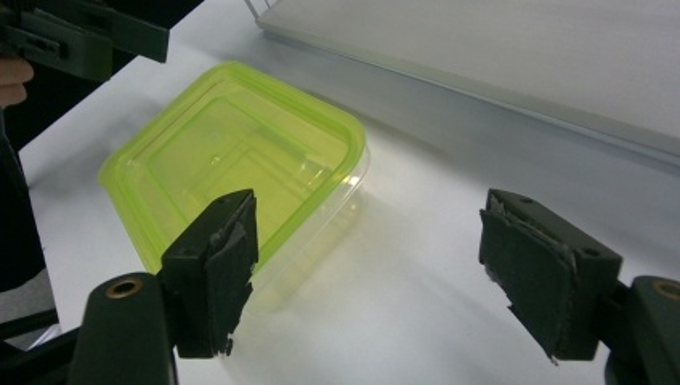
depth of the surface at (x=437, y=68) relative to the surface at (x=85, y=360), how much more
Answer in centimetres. 15.3
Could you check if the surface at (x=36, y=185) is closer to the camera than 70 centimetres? yes
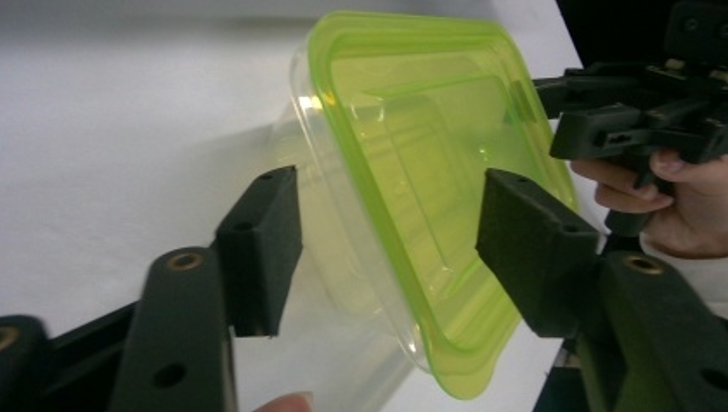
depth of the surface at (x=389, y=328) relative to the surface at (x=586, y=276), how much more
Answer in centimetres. 7.7
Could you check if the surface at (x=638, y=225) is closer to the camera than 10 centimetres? no
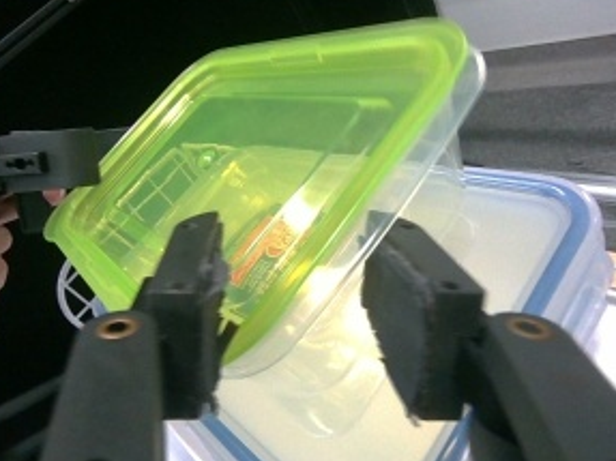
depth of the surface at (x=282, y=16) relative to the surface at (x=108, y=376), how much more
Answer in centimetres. 127.1
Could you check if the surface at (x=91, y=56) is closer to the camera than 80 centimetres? no
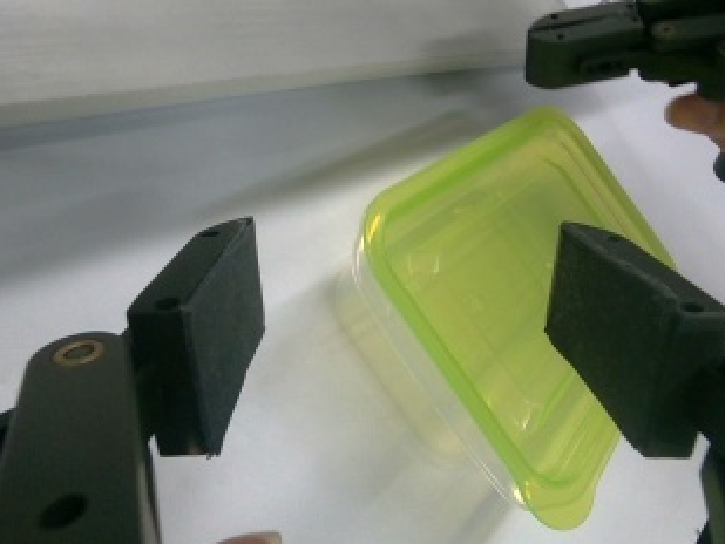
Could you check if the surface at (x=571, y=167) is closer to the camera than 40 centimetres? yes
